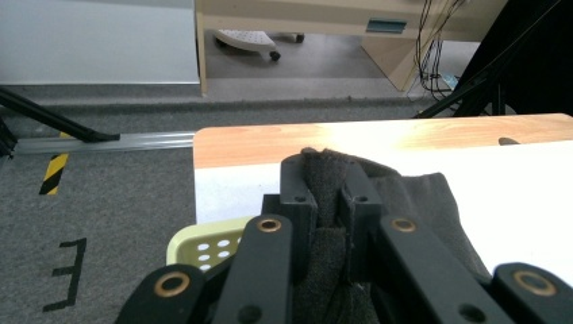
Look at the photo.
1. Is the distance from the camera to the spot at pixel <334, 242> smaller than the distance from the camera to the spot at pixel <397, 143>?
yes
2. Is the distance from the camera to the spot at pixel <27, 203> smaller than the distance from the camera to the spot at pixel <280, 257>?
no
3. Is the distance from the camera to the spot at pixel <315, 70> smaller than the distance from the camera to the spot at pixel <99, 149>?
no
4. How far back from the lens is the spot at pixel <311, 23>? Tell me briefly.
Around 1342 millimetres.
